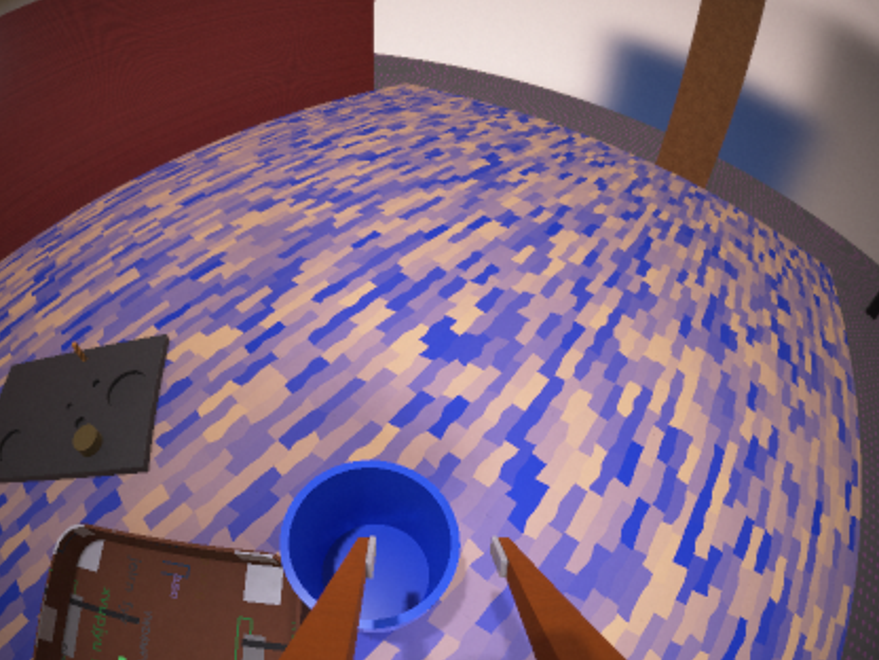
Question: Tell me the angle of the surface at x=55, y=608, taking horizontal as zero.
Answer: Approximately 89°

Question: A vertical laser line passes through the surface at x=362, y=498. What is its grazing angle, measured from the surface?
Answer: Approximately 3°

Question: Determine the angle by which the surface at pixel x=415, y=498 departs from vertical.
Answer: Approximately 2°

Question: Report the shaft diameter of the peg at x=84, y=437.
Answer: Approximately 0.021 m

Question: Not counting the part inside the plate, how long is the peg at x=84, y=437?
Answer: Approximately 0.009 m

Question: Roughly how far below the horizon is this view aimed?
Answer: Approximately 45°

